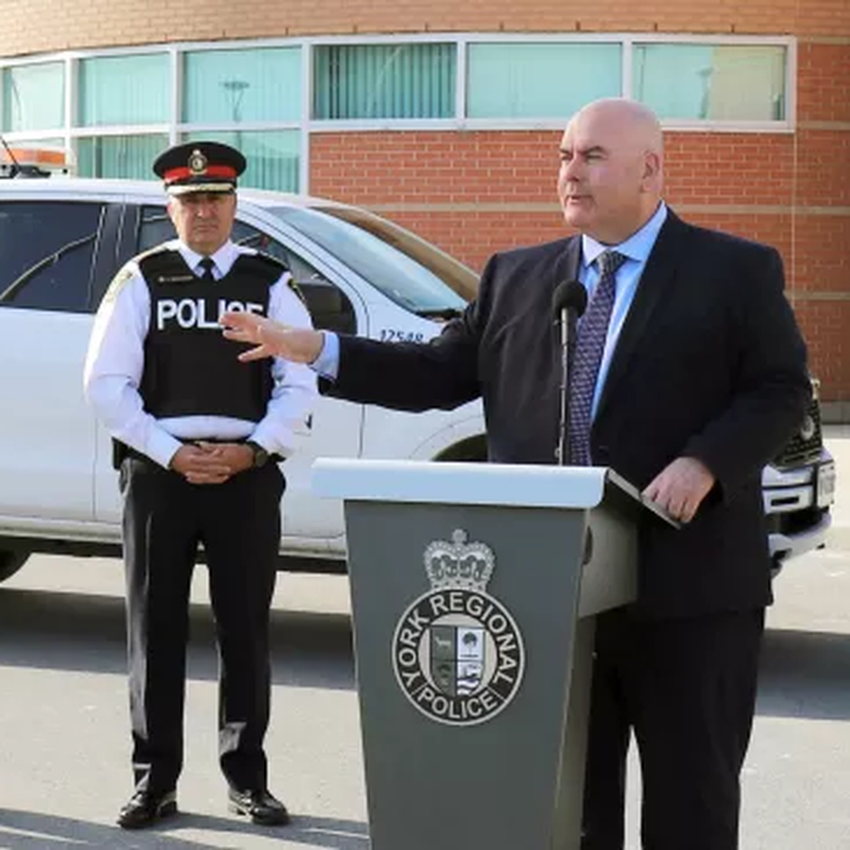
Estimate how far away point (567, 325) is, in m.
3.86
